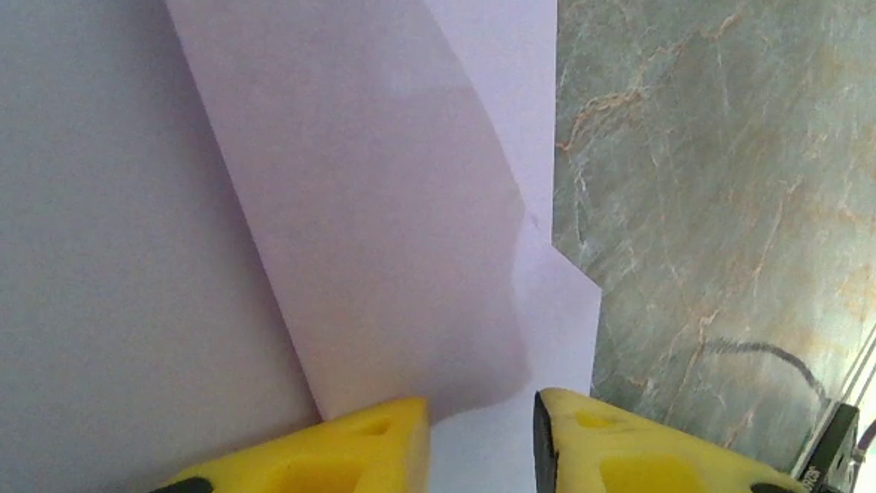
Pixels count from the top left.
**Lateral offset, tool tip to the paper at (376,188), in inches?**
Estimate: 0.6 inches left.

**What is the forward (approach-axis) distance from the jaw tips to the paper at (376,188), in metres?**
Looks like 0.007 metres.

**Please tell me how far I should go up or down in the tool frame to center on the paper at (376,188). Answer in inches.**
Move 1.5 inches up.

